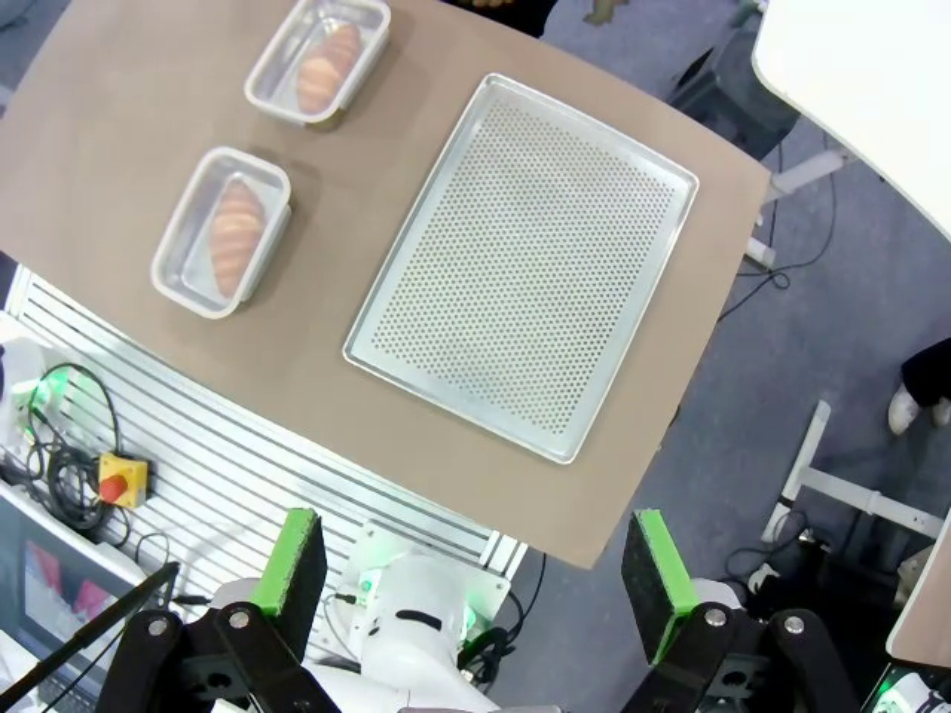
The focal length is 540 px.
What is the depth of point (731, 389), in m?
1.583
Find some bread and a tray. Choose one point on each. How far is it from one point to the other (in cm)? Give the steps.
Bread: pixel (239, 216), depth: about 59.7 cm
Tray: pixel (513, 288), depth: about 63.7 cm
Gap in the image plane: about 34.5 cm
Depth gap = 63.7 - 59.7 = 4.0 cm
Straight-line distance = sqrt(gap in the image plane^2 + depth gap^2) = sqrt(34.5^2 + 4.0^2) = 34.7 cm
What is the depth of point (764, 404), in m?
1.588
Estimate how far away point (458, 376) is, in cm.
63.7
